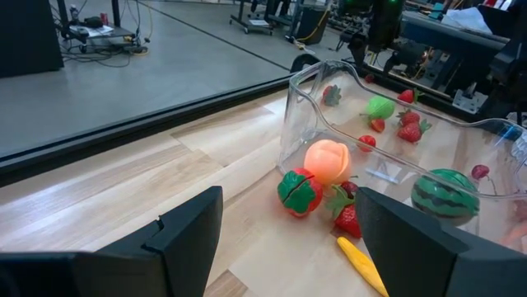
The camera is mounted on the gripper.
If the picture loses rows of pixels from its top, does the strawberry seen at column 348, row 220 outlast the peach-coloured fruit seen at column 328, row 161?
A) yes B) no
Answer:
A) yes
To tap the strawberry seen at column 348, row 220 on the edge farthest from the gripper, which edge should the gripper aim for, right or left as seen by the camera?
A) right B) left
Answer:
A) right
